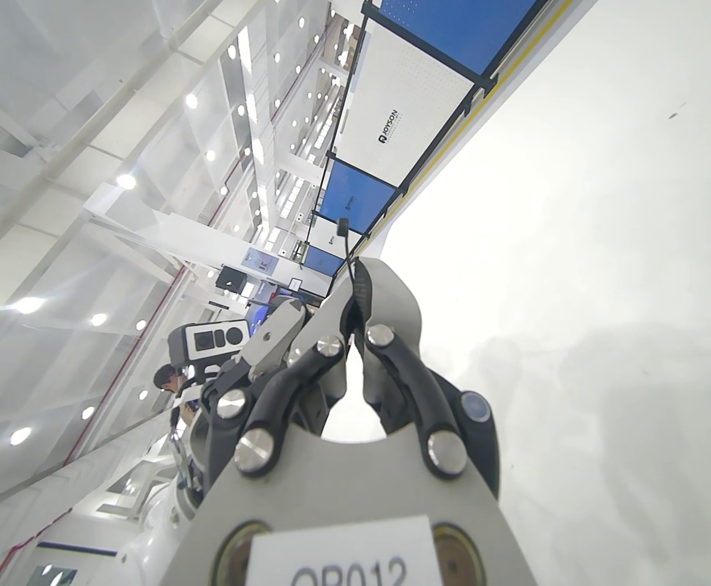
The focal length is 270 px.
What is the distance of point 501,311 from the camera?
0.729 feet

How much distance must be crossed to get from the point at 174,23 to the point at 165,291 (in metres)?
5.719

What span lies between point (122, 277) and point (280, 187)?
4.276 metres

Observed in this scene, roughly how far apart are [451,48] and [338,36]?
23.976ft

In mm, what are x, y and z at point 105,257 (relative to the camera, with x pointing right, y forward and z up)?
(-5115, 4927, 448)

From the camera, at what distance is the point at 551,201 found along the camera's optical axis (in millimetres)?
216

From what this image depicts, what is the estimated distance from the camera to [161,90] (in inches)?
181.45

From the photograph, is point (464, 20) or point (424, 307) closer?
point (424, 307)

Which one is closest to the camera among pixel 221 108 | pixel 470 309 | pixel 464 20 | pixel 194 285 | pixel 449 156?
pixel 470 309

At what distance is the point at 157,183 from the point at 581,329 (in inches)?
280.59

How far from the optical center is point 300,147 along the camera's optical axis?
7.021 metres

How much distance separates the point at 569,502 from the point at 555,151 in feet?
0.878

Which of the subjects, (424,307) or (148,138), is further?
(148,138)

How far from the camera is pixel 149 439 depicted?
6359 mm

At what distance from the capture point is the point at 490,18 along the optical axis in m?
1.637

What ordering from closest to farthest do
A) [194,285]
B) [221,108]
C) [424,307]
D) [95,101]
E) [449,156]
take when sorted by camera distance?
[424,307], [449,156], [95,101], [221,108], [194,285]

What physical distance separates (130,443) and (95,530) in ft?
5.337

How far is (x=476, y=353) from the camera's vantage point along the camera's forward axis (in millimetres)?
232

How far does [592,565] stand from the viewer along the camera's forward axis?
0.371ft

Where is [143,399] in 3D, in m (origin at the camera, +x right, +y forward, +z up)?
(-5.853, 6.642, -3.236)

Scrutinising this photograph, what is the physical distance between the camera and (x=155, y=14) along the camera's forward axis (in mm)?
4282

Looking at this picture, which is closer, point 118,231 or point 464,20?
point 464,20

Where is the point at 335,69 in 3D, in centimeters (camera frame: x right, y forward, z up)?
(-65.7, 693.5, 588.7)
